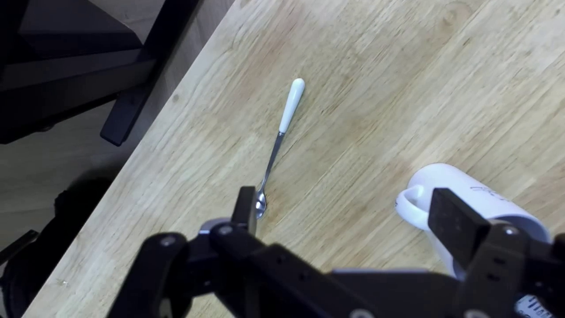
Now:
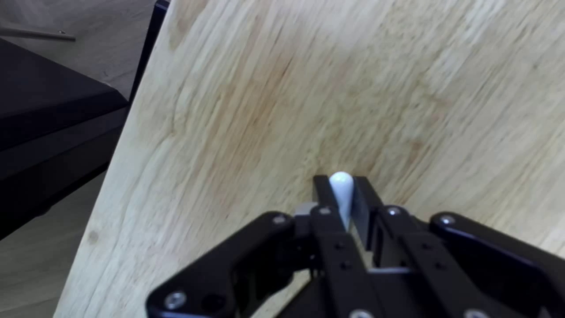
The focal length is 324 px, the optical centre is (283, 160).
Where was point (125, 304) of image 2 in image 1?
[182, 141]
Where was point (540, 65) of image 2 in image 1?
[404, 49]
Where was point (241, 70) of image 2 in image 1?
[271, 24]
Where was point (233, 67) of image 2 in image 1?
[267, 22]
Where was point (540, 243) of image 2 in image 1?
[398, 140]
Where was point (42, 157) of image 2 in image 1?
[89, 69]
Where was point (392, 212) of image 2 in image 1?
on the gripper
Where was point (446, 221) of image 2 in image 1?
on the gripper
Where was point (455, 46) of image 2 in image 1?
[369, 32]
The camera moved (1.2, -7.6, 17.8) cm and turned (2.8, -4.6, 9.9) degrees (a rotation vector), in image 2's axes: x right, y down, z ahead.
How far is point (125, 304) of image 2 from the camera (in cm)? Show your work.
In image 1: (182, 141)
Lens distortion: small
Corrected for the turn = (182, 141) rotated by (-2.8, 4.6, -9.9) degrees = (209, 172)
Disparity in y = 172 − 304 = -132 px
Pixels from centre = 172 − 160 = 12 px
Depth = (focal length × move down − pixels from centre × move ahead) ÷ disparity = (324 × (-7.6) − 12 × 17.8) ÷ (-132) = (-2462.4 − 213.6) ÷ (-132) = -2676 ÷ (-132) = 20.3 cm
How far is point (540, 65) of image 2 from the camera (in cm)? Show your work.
In image 1: (404, 49)
Lens distortion: small
Corrected for the turn = (404, 49) rotated by (-2.8, 4.6, -9.9) degrees = (412, 42)
Disparity in x = 412 − 540 = -128 px
Pixels from centre = 412 − 283 = 129 px
Depth = (focal length × move right − pixels from centre × move ahead) ÷ disparity = (324 × 1.2 − 129 × 17.8) ÷ (-128) = (388.8 − 2296.2) ÷ (-128) = -1907.4 ÷ (-128) = 14.9 cm
